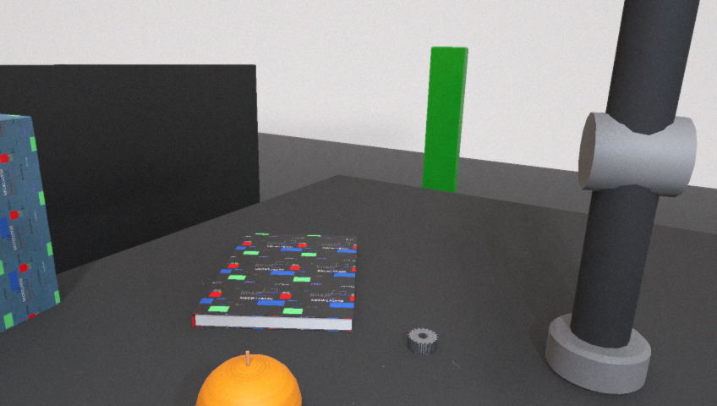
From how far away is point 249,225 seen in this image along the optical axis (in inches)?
30.81

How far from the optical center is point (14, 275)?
0.476 meters

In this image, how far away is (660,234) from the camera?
794 millimetres

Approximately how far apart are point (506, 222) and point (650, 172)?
47.3cm

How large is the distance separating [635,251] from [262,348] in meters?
0.323

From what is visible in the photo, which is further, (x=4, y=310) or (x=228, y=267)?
(x=228, y=267)

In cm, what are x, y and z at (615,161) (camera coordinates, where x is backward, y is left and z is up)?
(-36.4, -18.7, 3.0)

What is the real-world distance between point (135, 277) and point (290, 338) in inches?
9.30

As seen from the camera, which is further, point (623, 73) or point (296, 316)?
point (296, 316)

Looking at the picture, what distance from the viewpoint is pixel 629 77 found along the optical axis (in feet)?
1.175

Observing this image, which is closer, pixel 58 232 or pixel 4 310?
pixel 4 310

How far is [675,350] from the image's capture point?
0.473m

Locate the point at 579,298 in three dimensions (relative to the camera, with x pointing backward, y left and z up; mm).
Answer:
(-420, -185, -80)

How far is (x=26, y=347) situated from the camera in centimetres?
44.9

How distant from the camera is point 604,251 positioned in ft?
1.292

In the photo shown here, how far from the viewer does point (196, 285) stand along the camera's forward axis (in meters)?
0.577

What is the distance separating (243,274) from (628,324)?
388 mm
